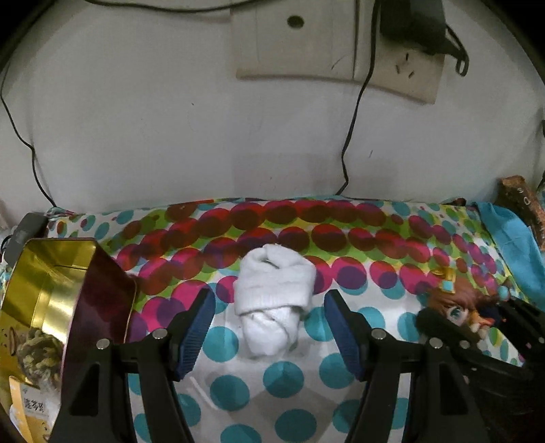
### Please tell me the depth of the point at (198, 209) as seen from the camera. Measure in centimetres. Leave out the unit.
19.4

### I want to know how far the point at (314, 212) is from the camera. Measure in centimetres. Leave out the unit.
18.9

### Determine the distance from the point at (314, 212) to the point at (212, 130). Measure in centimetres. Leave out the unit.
11.4

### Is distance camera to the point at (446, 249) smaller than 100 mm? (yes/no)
No.

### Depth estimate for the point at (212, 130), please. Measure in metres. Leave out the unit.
0.149

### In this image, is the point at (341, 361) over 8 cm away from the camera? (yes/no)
Yes.

